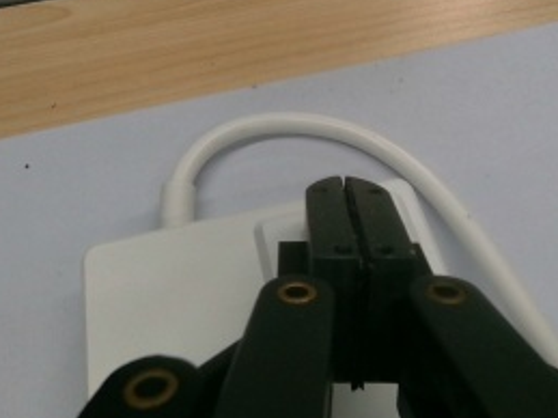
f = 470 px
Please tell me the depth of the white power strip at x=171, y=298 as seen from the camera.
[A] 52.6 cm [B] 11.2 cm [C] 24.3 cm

B

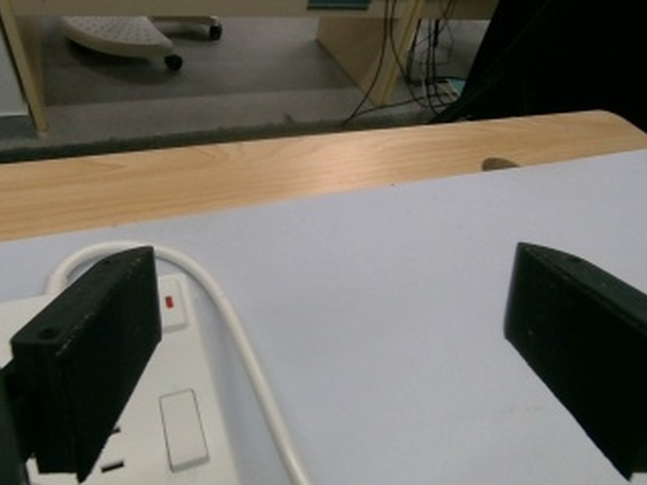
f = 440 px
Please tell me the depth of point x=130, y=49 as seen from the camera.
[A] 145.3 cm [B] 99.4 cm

A

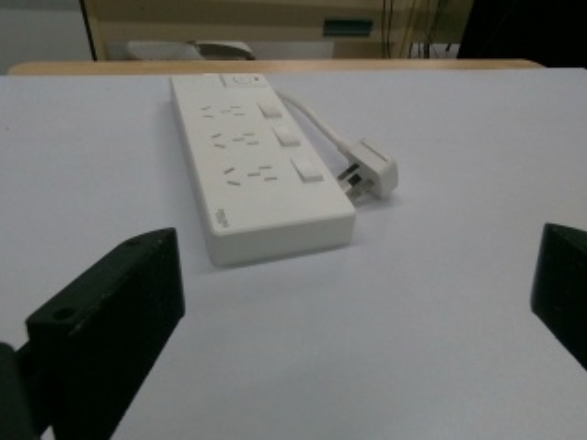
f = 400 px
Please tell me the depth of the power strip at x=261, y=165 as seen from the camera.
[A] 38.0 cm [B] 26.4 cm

B

